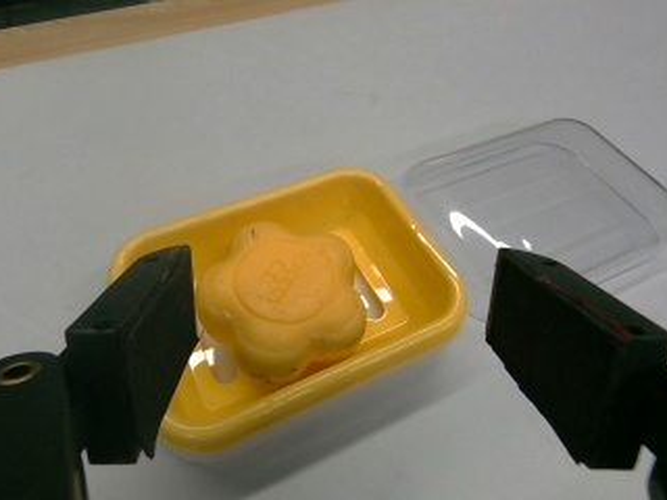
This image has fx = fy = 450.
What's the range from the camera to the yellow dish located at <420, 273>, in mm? 198 millimeters
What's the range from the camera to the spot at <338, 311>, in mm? 162 millimeters
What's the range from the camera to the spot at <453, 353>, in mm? 207 millimeters
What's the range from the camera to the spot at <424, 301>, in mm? 197 millimeters
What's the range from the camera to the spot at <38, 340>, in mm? 187 millimeters
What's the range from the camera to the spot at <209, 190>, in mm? 245 millimeters
